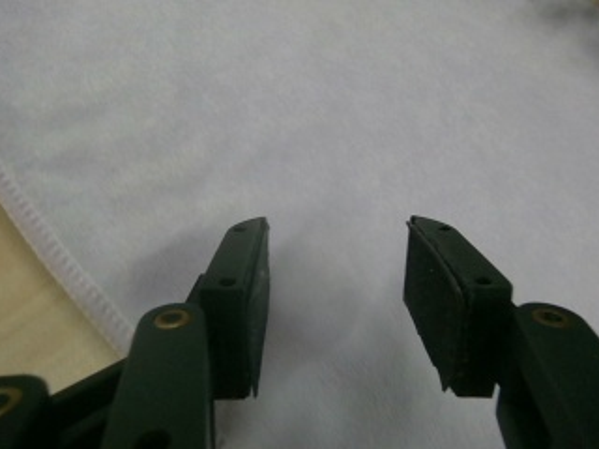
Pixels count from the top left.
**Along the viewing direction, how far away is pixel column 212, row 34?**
Depth: 0.193 m.

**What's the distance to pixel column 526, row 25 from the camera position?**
It's about 0.277 m away.

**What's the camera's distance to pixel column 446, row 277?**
The camera is 0.078 m from pixel column 446, row 277.

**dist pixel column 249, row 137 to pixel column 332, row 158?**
My estimate is 0.036 m.

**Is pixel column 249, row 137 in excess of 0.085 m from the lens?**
yep

